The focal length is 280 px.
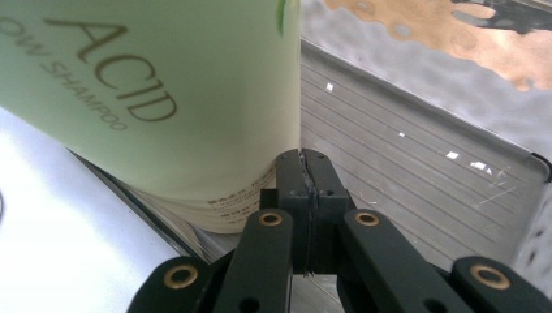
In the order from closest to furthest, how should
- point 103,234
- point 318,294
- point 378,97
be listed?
point 318,294
point 103,234
point 378,97

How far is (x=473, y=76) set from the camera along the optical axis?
149 mm

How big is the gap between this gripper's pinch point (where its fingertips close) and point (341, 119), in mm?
82

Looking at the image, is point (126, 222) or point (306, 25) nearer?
point (126, 222)

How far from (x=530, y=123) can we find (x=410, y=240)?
0.089m

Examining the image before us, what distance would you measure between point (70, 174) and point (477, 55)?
0.244m

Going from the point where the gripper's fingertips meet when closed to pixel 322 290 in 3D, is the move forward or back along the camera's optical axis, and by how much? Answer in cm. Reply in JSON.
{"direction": "forward", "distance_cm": 2.3}

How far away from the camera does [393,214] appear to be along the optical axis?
153 millimetres

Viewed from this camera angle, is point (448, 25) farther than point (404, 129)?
No

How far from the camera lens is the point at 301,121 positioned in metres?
0.182

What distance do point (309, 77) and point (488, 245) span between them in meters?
0.142

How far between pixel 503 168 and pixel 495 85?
0.048 metres

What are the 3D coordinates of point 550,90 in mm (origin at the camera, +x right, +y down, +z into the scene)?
(128, -31, 132)

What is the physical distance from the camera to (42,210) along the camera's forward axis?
17.2 centimetres

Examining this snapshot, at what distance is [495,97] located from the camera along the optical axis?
0.493ft

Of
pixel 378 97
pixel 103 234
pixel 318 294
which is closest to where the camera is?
pixel 318 294

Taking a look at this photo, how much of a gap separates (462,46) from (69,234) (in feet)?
0.780

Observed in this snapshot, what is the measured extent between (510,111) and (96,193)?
242mm

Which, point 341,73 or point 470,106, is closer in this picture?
point 470,106

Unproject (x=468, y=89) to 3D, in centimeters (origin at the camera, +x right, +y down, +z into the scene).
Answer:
(10.8, -3.7, 15.7)

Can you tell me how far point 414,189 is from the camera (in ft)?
0.518

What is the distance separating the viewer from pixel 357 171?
0.165 m

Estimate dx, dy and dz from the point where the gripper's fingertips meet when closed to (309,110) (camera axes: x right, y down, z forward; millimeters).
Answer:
(13, -37, 73)

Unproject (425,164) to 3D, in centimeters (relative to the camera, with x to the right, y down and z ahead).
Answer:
(8.7, 0.5, 16.3)

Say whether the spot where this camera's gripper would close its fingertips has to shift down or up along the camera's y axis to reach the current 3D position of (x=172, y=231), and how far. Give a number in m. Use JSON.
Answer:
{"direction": "down", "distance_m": 0.037}

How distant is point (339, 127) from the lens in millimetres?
179

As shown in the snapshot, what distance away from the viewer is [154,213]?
6.62 inches
